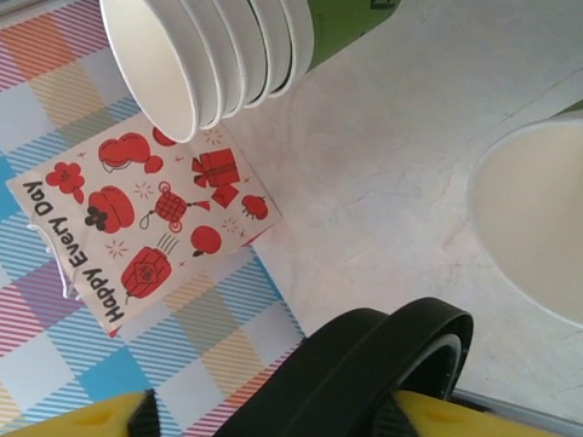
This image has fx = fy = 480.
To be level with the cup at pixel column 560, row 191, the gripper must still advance 0.11 m.
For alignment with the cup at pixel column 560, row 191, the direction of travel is right.
